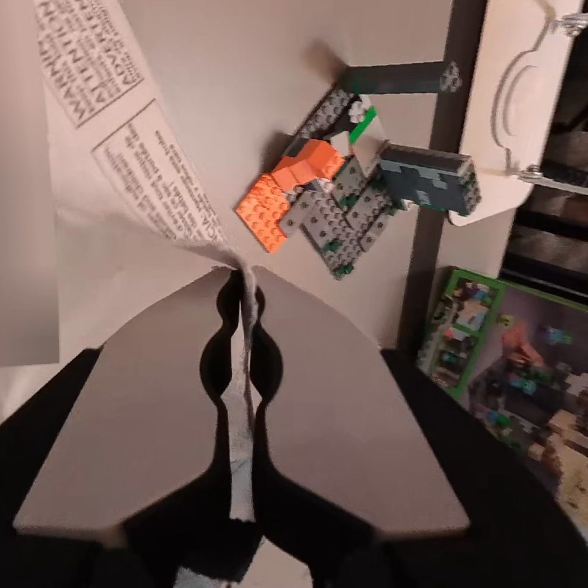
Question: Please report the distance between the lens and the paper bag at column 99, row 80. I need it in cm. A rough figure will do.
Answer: From the viewpoint of this photo, the paper bag at column 99, row 80 is 22cm away.

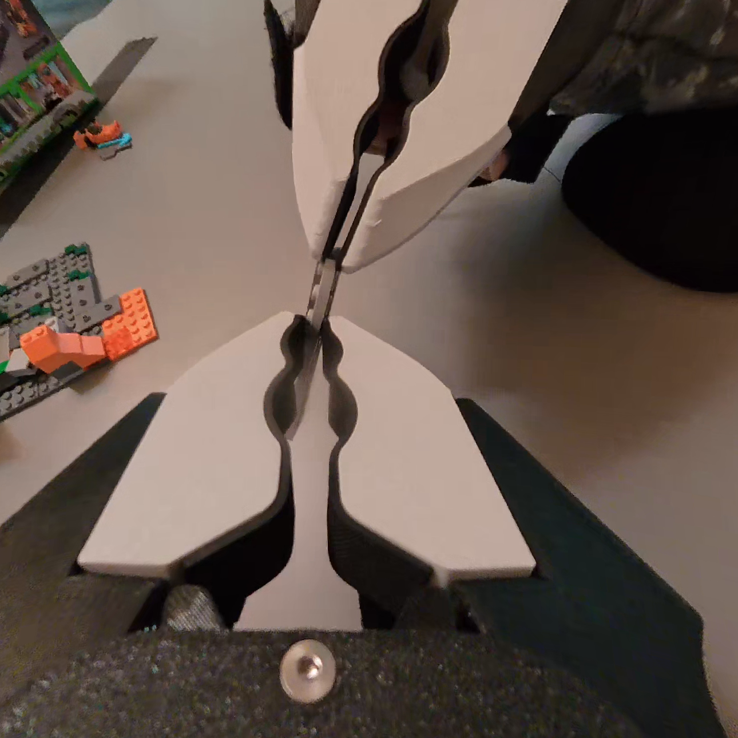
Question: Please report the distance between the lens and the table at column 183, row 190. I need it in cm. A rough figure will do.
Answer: From the viewpoint of this photo, the table at column 183, row 190 is 35cm away.

